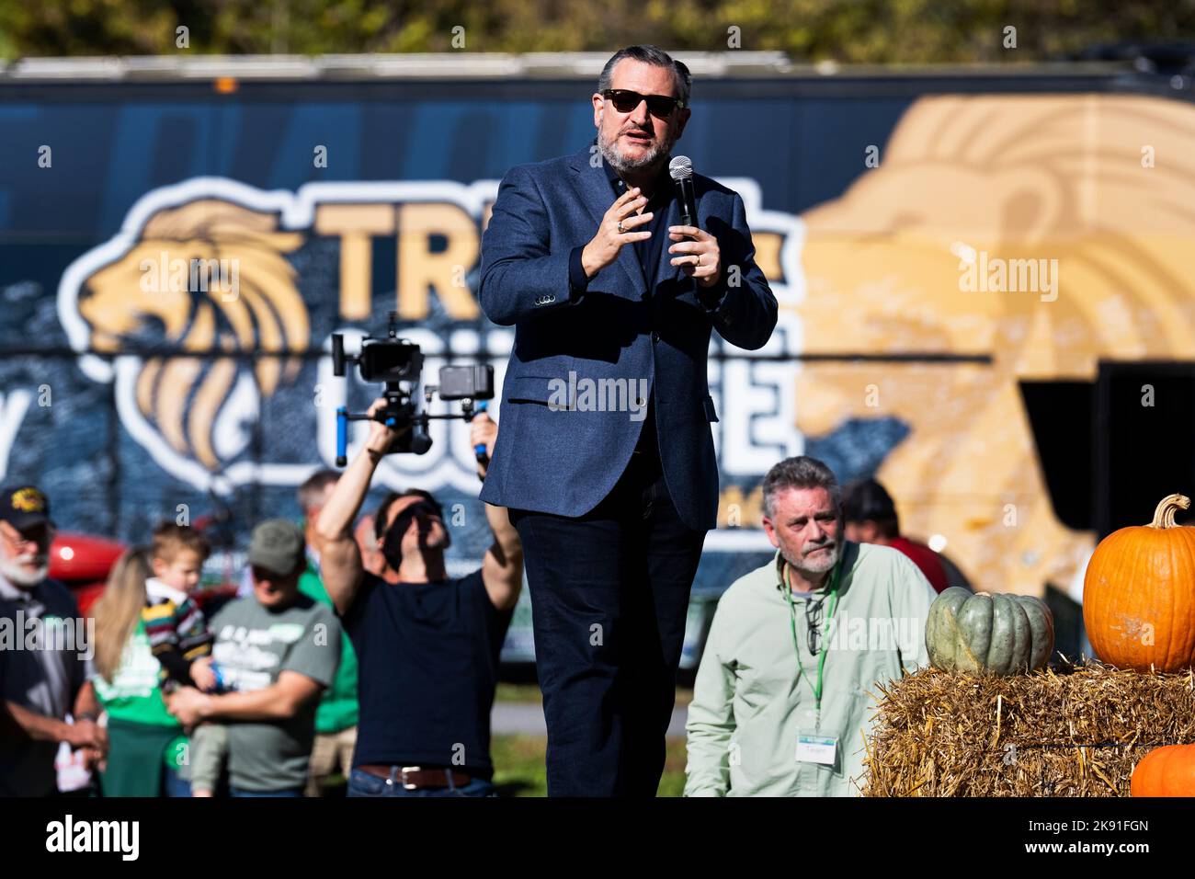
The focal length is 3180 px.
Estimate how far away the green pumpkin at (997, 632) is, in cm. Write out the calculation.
Edges: (925, 627), (1054, 636)
Physical size: about 33.1 cm
Size in the image = sqrt((1054 - 925)^2 + (636 - 627)^2) = 129 px
Depth = focal length * physical size / size in the image = 3180 * 33.1 / 129 = 816.0 cm
